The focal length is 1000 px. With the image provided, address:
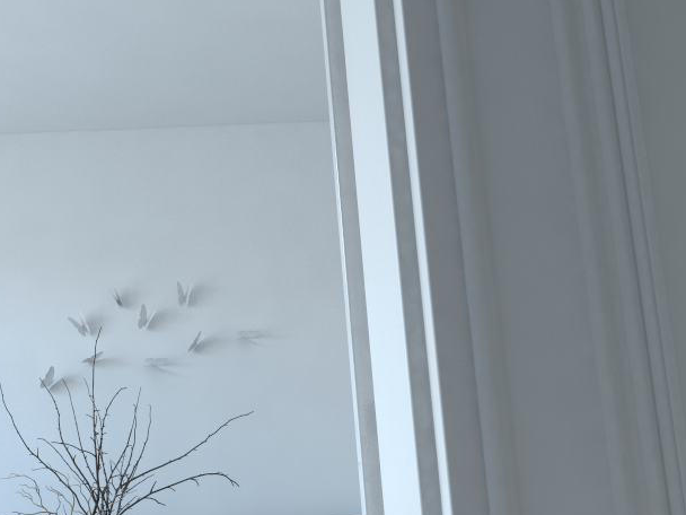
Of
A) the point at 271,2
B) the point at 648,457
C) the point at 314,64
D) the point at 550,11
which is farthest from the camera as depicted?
the point at 314,64

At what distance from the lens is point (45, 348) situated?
4684 millimetres

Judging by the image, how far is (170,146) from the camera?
500 cm

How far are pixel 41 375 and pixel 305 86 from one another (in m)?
1.82

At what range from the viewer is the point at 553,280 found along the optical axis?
732 mm

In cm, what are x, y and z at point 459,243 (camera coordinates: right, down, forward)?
(9, -1, 74)

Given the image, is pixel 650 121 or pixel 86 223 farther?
pixel 86 223

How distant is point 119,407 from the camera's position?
464 cm

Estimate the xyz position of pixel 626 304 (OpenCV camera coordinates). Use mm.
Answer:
(207, 34, 729)

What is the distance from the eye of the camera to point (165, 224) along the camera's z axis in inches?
193

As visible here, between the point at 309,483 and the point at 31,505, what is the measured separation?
127cm

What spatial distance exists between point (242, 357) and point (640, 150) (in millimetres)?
4090

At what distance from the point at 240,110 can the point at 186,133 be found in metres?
0.32

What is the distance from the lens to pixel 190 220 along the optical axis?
491 centimetres

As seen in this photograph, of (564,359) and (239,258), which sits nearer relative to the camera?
(564,359)

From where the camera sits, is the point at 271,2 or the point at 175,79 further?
the point at 175,79

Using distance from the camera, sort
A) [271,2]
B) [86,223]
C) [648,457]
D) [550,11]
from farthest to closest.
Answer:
[86,223]
[271,2]
[550,11]
[648,457]

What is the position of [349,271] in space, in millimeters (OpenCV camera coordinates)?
(6, 15, 1042)

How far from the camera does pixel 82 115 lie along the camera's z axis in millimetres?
4823

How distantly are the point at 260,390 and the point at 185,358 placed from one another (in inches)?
15.1

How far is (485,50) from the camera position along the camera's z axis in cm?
78

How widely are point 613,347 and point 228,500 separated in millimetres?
4052

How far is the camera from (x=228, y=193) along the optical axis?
4.96m
